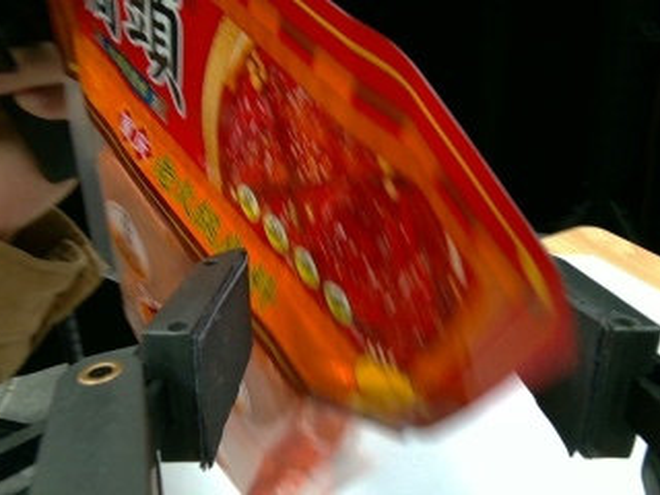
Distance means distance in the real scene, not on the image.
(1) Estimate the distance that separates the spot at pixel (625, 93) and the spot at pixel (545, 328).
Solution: 1.403 m.
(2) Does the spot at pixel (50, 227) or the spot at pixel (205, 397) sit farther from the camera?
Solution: The spot at pixel (50, 227).
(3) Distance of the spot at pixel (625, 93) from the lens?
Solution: 1.181 m.
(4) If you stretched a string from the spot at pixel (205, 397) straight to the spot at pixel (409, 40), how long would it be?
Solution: 1.188 m.
